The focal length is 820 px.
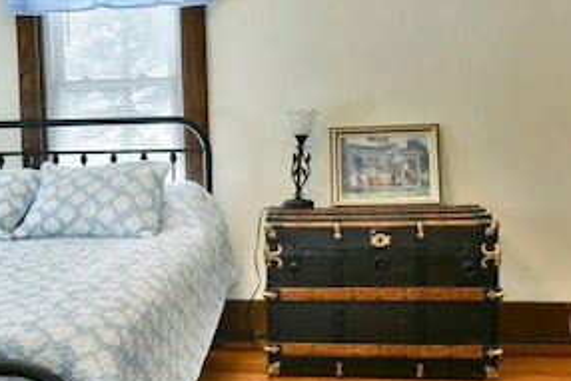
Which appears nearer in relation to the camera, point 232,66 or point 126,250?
point 126,250

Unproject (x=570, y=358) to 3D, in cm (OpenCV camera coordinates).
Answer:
(129, 78, 408)

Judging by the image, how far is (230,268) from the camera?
12.8 ft

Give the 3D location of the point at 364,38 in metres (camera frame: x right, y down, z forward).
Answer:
(0.36, -0.72, 4.06)

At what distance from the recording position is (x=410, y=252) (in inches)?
143

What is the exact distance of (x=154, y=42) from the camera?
13.4 feet

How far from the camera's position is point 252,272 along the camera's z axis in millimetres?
4193

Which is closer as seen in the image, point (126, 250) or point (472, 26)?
point (126, 250)

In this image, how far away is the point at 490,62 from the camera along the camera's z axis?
4061mm

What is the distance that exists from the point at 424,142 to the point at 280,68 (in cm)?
77

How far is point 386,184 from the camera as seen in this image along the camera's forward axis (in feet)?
13.4

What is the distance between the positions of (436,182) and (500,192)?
1.03 feet

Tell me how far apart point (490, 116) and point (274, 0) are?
1.15 meters

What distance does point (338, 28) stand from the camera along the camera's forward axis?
4.06 m

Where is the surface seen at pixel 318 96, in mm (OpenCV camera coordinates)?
(150, -456, 4097)

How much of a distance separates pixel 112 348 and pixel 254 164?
88.7 inches

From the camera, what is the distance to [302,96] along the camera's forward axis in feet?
13.4

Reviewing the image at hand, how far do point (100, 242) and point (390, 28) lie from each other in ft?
5.86

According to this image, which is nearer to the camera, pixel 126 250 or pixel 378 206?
pixel 126 250

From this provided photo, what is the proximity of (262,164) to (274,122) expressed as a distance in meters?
0.21

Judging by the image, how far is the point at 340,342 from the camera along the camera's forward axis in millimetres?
3679
